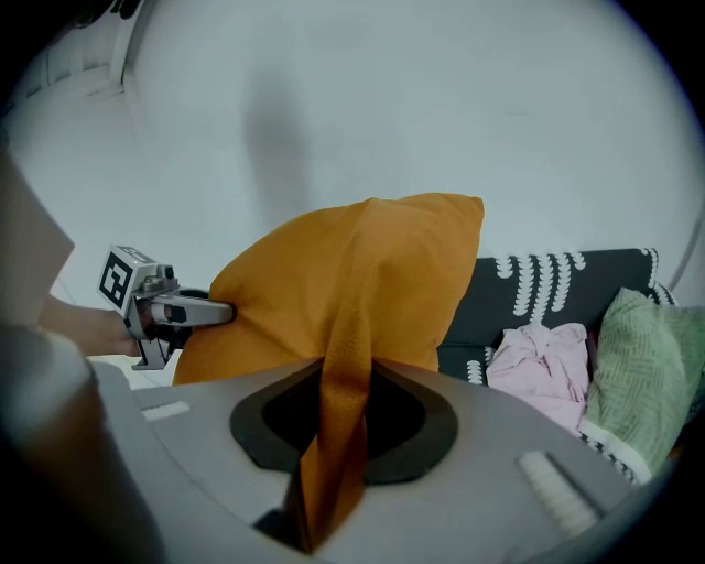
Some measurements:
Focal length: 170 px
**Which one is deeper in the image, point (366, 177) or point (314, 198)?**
Point (314, 198).

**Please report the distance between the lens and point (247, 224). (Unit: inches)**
26 inches.

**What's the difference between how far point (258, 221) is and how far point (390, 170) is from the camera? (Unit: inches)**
10 inches.

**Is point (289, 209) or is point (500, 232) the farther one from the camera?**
Point (289, 209).

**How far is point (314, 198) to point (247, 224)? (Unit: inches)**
15 inches.

